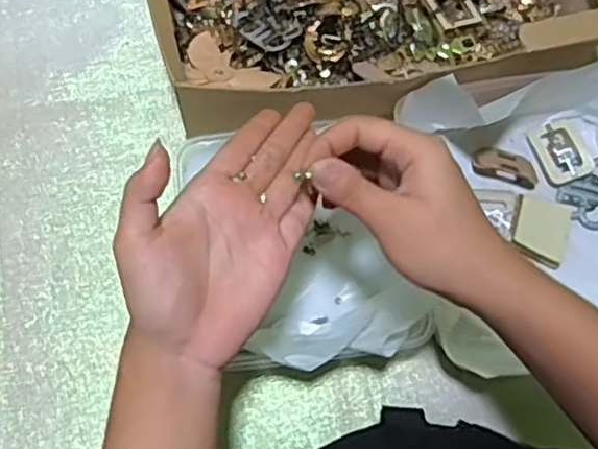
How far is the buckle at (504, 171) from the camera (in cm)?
54.8
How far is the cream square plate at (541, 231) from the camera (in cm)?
53.1
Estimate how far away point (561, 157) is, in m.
0.55
